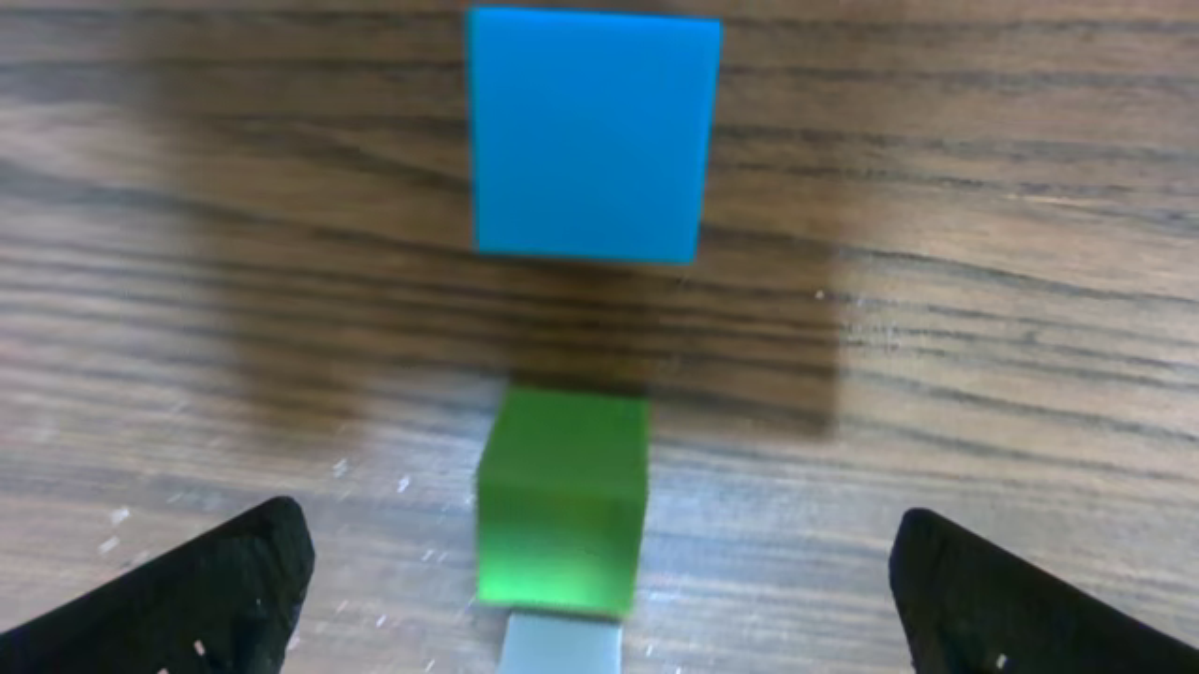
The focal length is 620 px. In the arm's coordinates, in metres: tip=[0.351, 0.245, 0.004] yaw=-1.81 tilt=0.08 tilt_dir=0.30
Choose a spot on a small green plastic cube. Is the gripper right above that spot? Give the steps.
Small green plastic cube: pixel (564, 495)
Where the gripper would land: (598, 531)
Offset right in the picture ≈ -0.006 m
Offset up in the picture ≈ 0.011 m
Picture right, in the arm's axes = (cos(yaw), sin(yaw)) = (cos(-1.81), sin(-1.81)) = (-0.237, -0.972)
Picture up, in the arm's axes = (-sin(yaw), cos(yaw)) = (0.972, -0.237)
Move = offset right × picture right + offset up × picture up = -0.006 × (-0.237, -0.972) + 0.011 × (0.972, -0.237) = (0.012, 0.003) m
Target = tip + move = (0.351, 0.245) + (0.012, 0.003) = (0.363, 0.248) m
Distance to move = √(0.012² + 0.003²) = 0.012 m
Lined up (within 0.02 m)? 0.012 < 0.02, so yes
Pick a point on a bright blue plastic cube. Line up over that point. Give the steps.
Bright blue plastic cube: pixel (594, 135)
Where the gripper would land: (598, 531)
Offset right in the picture ≈ -0.002 m
Offset up in the picture ≈ 0.062 m
Picture right, in the arm's axes = (cos(yaw), sin(yaw)) = (cos(-1.81), sin(-1.81)) = (-0.237, -0.972)
Picture up, in the arm's axes = (-sin(yaw), cos(yaw)) = (0.972, -0.237)
Move = offset right × picture right + offset up × picture up = -0.002 × (-0.237, -0.972) + 0.062 × (0.972, -0.237) = (0.061, -0.013) m
Target = tip + move = (0.351, 0.245) + (0.061, -0.013) = (0.412, 0.232) m
Distance to move = √(0.061² + (-0.013)²) = 0.062 m
Lined up before the move (within 0.02 m)? 0.062 ≥ 0.02, so no
